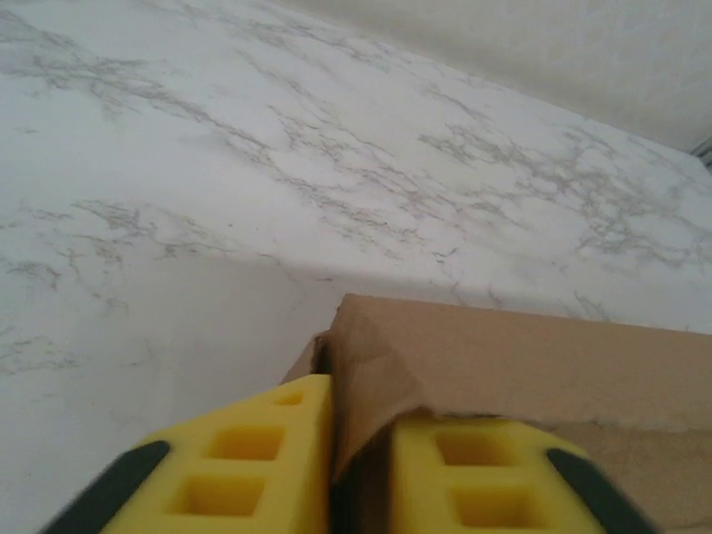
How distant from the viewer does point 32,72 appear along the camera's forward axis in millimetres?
313

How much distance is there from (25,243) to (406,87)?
39.9 cm

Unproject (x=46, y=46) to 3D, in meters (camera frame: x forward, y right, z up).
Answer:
(0.332, -0.237, 0.168)

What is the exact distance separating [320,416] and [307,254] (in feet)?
0.80

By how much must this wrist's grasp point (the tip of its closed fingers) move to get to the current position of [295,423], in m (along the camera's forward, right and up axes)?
(-0.024, -0.011, 0.004)

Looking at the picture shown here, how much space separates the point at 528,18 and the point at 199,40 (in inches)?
16.02

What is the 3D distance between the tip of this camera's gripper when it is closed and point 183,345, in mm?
182

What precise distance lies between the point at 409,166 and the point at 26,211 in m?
0.30

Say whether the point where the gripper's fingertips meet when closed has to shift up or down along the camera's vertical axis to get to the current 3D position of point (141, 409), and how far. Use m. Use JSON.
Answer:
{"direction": "down", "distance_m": 0.045}

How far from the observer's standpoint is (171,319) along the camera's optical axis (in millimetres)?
252

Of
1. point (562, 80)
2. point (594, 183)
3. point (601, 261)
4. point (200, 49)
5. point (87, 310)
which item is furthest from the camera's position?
point (562, 80)

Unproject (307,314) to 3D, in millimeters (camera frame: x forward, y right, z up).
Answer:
(287, -31, -32)

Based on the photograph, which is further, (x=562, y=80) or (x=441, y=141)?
(x=562, y=80)

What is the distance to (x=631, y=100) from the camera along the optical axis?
66.3cm

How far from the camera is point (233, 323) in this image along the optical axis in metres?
0.27

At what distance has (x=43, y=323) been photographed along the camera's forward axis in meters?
0.23

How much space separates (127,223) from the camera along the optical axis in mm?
275

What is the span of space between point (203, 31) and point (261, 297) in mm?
290

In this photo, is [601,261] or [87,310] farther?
[601,261]

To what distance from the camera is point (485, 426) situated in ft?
0.23

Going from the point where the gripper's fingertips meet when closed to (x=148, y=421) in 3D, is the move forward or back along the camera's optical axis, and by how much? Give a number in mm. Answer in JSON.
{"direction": "forward", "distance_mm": 125}

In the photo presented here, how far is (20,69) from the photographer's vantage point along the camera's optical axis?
0.31 m

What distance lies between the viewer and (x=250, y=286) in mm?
283

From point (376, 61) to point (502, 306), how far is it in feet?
1.05

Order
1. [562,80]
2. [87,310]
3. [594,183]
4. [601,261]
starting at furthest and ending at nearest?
[562,80]
[594,183]
[601,261]
[87,310]

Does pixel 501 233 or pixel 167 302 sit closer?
pixel 167 302

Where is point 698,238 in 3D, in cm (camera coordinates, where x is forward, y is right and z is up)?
(55.6, 44.4, 3.4)
